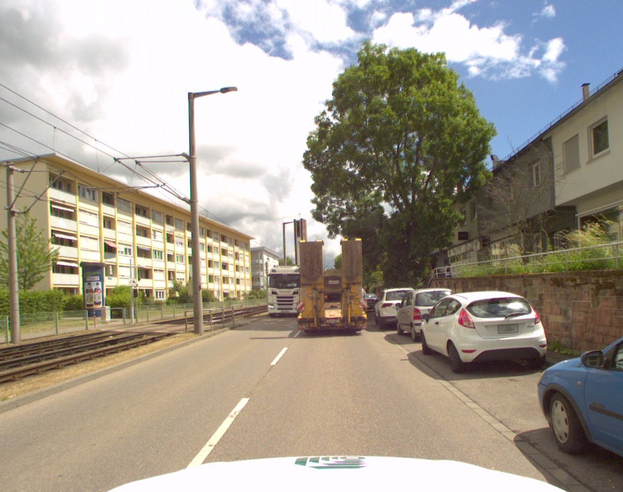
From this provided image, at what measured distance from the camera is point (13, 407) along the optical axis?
6.02 meters

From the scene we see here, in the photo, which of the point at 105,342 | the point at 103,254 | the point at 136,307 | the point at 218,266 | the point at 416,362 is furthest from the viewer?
the point at 218,266

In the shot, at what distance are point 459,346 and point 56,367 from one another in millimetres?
9689

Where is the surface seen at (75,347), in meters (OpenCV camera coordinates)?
(-9.05, 3.89, 16.61)

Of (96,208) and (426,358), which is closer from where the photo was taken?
(426,358)

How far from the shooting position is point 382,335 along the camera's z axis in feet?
49.9

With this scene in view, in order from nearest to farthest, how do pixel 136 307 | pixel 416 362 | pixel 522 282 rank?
pixel 416 362 < pixel 522 282 < pixel 136 307

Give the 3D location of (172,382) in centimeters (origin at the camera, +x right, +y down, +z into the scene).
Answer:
(-249, 244, 765)

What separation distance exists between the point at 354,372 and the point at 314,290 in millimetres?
7234

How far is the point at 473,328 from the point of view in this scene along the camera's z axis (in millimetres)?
7447

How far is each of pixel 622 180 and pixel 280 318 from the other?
1949cm

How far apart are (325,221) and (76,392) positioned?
25.9m

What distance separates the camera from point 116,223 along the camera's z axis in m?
50.9

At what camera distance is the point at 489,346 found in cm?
728

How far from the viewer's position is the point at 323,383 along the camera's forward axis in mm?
7203

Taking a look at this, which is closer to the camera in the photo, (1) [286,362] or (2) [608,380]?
(2) [608,380]

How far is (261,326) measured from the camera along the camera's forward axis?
71.0 ft

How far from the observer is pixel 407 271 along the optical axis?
25.8 m

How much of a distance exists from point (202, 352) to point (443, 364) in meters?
6.53

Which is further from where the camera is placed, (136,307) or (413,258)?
(136,307)

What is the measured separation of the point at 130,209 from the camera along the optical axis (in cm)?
5373

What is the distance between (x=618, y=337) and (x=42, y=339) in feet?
71.6

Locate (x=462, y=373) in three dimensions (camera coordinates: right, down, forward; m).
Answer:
(2.77, 2.31, 7.62)
